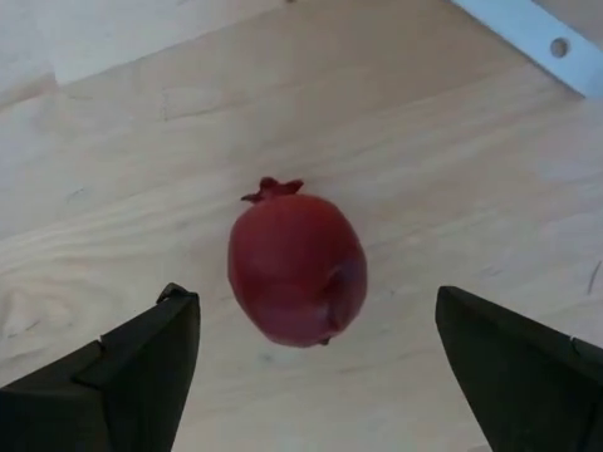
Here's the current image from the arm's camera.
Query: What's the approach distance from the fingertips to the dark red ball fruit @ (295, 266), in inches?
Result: 0.5
